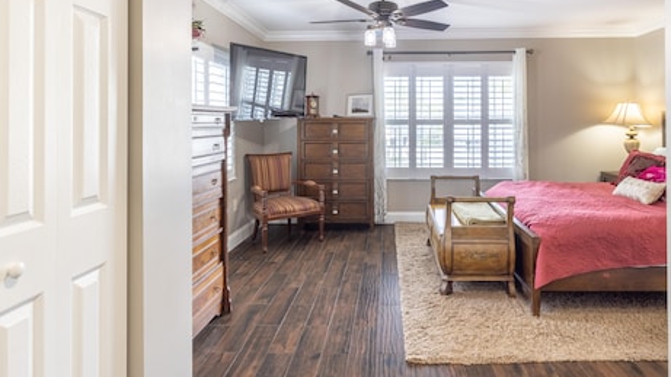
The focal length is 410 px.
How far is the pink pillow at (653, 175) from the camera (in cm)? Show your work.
Edge pixels: (637, 174), (666, 177)
Real size ≈ 26.4 cm
Size in pixels = √((666 − 637)² + (177 − 174)²) = 29 px
Distance = focal length × real size / size in pixels = 410 × 26.4 / 29 = 373.2 cm
